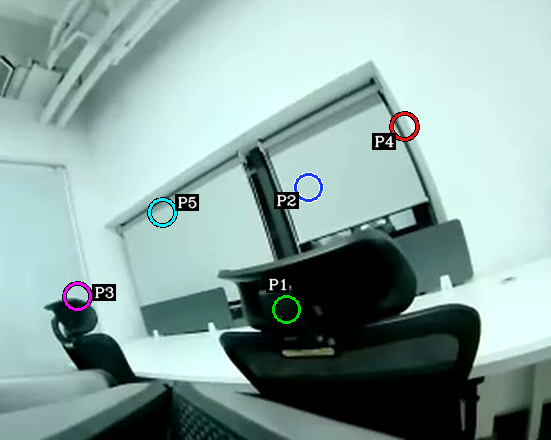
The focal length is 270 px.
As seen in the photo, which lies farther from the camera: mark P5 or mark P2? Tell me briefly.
Mark P5 is further.
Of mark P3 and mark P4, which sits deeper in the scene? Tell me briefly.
Probably mark P3.
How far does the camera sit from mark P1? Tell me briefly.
Roughly 0.39 m from the viewpoint.
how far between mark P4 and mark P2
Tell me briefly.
Close to 0.55 m.
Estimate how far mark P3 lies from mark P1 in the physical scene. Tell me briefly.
~1.86 m
